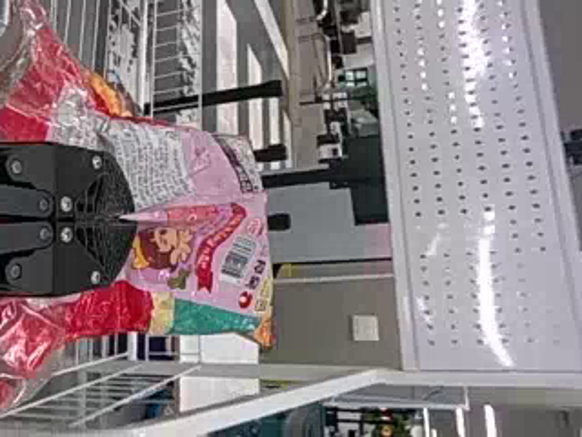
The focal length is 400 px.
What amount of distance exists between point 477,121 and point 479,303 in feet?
0.702

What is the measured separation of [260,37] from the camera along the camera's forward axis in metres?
5.224

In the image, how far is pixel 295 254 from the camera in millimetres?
2188

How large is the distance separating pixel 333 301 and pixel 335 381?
1712 millimetres

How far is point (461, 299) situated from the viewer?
453mm

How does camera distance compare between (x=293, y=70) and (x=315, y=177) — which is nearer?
(x=315, y=177)

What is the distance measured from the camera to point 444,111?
0.494 metres

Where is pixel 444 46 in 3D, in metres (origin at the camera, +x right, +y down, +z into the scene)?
(0.197, -0.222, 0.519)

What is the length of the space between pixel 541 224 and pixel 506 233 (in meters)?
0.036

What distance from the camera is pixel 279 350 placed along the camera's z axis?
209.8 cm

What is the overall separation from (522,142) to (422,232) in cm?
15.3

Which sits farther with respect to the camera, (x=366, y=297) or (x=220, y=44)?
(x=220, y=44)

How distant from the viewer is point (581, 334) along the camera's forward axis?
41.9 centimetres

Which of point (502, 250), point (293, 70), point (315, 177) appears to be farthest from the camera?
point (293, 70)

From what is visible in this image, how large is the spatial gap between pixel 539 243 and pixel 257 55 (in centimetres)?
500.6

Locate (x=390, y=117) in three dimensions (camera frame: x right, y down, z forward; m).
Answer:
(0.124, -0.128, 0.506)

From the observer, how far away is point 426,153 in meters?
0.487

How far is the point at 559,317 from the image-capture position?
427mm

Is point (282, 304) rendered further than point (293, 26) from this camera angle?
No

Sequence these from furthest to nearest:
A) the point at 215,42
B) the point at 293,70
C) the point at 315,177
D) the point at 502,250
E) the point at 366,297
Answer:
1. the point at 293,70
2. the point at 215,42
3. the point at 366,297
4. the point at 315,177
5. the point at 502,250

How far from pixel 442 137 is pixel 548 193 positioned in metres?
0.129

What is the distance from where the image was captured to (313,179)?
1445 millimetres

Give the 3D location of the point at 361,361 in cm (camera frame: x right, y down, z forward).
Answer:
(34.7, 71.6, 200.2)
